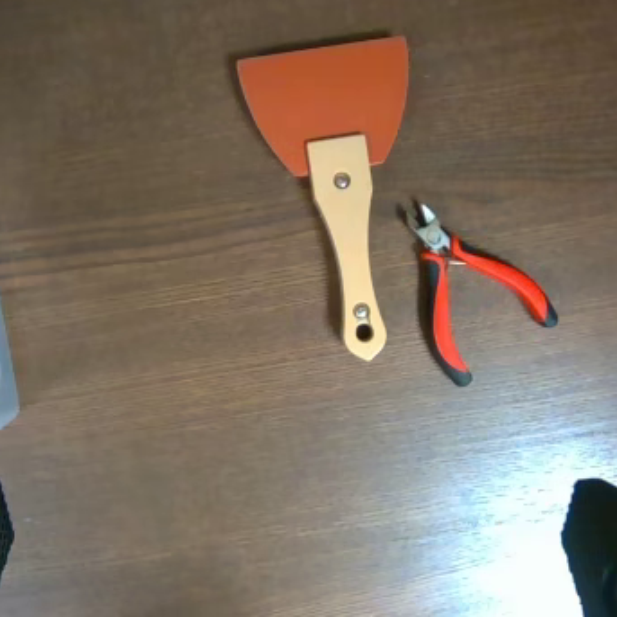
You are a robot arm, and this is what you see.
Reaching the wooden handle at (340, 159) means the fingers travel three centimetres to the right, zero centimetres up and twenty-seven centimetres forward.
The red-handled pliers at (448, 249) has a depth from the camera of thirty-five centimetres.
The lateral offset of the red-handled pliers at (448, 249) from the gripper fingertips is ten centimetres to the right.
